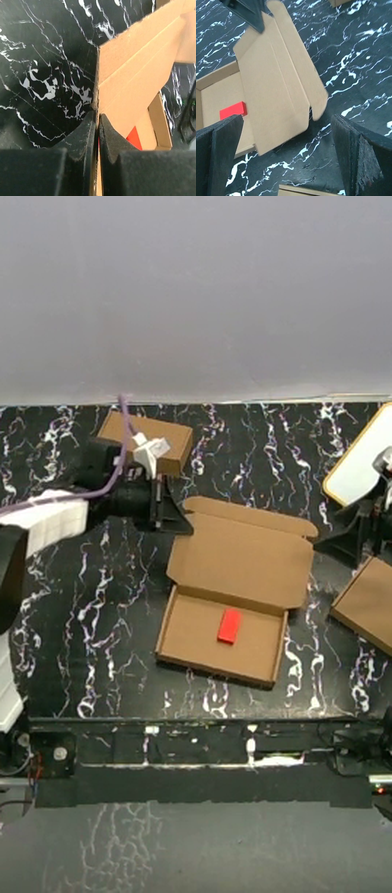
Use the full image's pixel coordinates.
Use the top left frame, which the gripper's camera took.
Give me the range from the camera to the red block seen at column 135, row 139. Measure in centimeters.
31.7 centimeters
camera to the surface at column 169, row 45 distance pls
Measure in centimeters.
25.2 centimeters
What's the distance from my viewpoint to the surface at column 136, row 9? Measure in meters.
0.328 meters
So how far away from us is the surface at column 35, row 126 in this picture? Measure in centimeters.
20.0 centimeters
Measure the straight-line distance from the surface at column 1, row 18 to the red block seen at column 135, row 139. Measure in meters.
0.253 meters
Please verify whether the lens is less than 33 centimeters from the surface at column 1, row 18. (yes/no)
yes
